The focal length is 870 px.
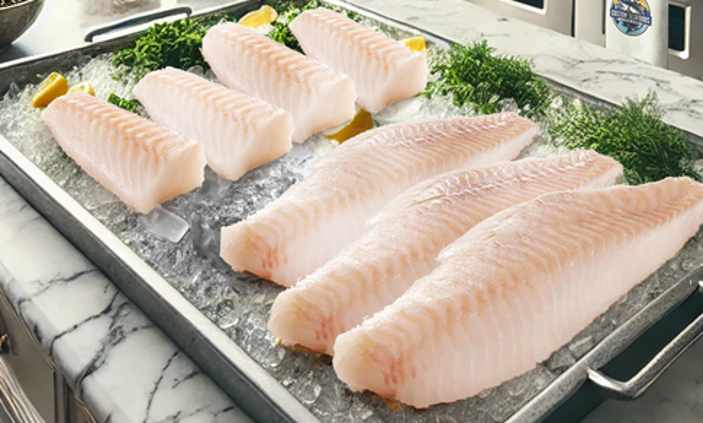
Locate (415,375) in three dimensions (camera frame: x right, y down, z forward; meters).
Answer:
(0.06, 0.14, 0.75)

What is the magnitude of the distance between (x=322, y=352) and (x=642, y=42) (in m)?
1.90

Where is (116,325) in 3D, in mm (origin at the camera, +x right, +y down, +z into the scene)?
(-257, 125, 954)

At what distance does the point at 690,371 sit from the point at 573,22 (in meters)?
2.67

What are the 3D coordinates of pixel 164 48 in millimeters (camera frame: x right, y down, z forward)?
(-315, -274, 1475)

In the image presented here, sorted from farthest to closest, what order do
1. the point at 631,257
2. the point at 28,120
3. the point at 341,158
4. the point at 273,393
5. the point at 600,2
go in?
the point at 600,2, the point at 28,120, the point at 341,158, the point at 631,257, the point at 273,393

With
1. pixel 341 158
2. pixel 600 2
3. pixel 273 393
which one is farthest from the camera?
pixel 600 2

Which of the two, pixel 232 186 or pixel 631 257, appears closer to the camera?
pixel 631 257

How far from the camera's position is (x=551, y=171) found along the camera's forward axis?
105cm

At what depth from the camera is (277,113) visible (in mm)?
1206

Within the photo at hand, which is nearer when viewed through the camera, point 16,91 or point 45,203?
point 45,203

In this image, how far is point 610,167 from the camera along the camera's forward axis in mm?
1061

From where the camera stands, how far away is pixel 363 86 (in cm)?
137

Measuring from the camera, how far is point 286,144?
124cm

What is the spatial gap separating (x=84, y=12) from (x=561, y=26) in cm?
204

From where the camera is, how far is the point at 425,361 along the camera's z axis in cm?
75

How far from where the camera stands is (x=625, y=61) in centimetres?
157

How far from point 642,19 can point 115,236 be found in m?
2.04

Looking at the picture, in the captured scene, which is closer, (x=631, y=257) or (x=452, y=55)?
(x=631, y=257)

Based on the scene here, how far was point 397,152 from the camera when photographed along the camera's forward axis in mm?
1111

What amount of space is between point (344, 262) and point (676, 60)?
246cm

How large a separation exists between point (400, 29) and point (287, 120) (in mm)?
414

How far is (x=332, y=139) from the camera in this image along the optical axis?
1309mm
